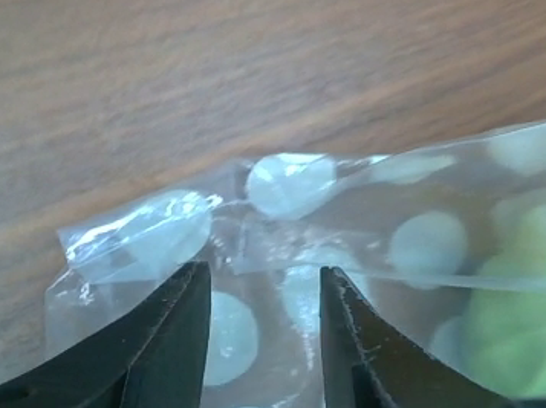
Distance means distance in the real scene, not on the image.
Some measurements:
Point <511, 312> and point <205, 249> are 95 mm apart.
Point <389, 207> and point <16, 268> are 122 mm apart.
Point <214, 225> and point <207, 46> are 59 mm apart.
